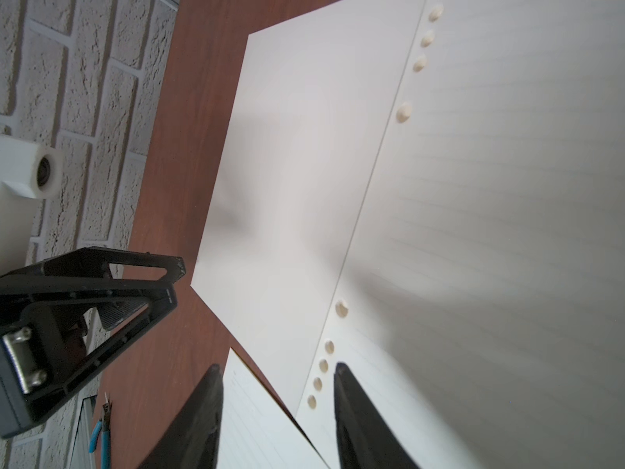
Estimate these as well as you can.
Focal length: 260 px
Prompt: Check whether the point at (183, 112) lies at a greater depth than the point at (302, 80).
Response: yes

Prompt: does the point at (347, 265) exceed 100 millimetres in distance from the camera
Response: yes

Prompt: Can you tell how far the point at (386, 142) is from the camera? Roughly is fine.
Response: 122 millimetres

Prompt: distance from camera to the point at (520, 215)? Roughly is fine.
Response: 91 millimetres

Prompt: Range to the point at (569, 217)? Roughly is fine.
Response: 85 millimetres

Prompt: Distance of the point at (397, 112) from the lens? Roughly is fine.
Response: 120 millimetres

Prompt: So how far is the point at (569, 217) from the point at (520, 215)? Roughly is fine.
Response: 11 millimetres

